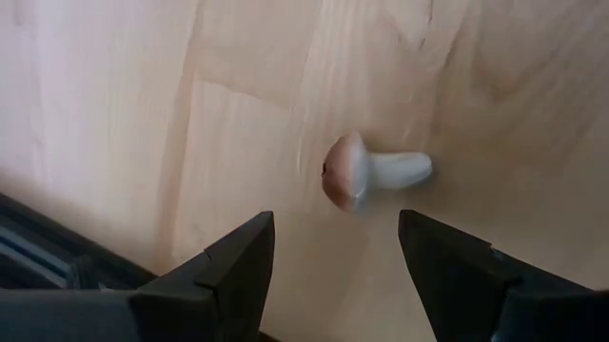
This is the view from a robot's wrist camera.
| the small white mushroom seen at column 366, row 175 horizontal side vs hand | Right |
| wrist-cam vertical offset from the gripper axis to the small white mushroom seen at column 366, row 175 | Up by 2cm |
